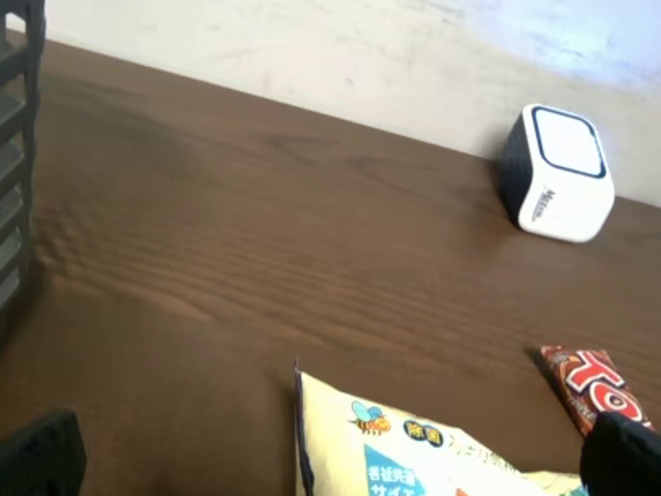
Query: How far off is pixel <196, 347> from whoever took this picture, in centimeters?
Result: ~29.2 centimeters.
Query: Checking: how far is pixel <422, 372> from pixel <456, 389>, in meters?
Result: ~0.023 meters.
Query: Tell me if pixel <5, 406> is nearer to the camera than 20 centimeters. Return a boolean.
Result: False
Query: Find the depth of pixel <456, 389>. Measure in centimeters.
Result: ~32.2 centimeters.
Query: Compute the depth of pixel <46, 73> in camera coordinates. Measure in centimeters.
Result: ~49.1 centimeters.
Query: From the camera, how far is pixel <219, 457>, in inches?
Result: ~9.7 inches.
